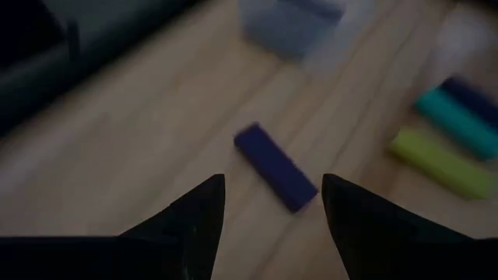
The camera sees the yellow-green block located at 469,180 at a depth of 7.7in.
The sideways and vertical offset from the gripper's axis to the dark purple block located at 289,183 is 0.7in to the right and 1.4in down.
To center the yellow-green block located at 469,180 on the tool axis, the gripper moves 6.4in to the right and 1.6in down.
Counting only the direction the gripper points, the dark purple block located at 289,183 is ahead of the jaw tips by 2.7in.
